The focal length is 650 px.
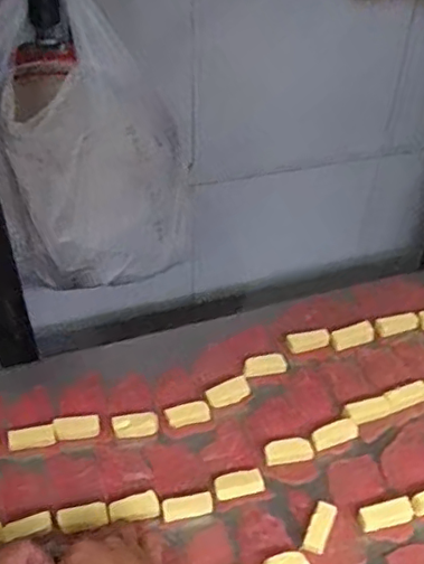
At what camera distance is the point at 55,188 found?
776 mm

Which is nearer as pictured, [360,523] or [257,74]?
[360,523]

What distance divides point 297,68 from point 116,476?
2.131 ft

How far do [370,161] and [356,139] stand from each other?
0.052 meters

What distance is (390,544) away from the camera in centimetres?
60.8

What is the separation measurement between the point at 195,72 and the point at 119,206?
221 millimetres

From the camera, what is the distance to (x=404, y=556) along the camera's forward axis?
1.962 ft

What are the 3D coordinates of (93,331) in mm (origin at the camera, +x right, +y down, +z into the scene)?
(-210, 88, 1145)

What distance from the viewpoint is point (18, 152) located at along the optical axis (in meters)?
0.727

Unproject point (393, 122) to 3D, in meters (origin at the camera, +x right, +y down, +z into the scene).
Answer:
(0.282, -0.249, 1.043)

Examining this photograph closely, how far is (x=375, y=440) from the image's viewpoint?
69.0cm

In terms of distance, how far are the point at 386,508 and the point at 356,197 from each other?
62.0 centimetres

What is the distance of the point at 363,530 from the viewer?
0.615m

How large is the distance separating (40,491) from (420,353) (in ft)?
1.484

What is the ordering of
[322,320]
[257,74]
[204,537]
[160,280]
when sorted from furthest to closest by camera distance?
[160,280], [257,74], [322,320], [204,537]

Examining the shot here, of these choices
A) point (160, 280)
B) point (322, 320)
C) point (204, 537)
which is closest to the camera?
point (204, 537)

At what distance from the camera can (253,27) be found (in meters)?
0.898

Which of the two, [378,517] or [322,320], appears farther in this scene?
[322,320]

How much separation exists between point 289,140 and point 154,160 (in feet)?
1.117

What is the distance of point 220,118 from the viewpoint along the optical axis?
0.947 m

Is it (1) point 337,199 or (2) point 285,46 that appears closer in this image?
(2) point 285,46

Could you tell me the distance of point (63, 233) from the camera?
31.14 inches

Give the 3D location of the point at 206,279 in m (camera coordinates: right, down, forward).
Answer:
(-0.010, -0.005, 1.128)
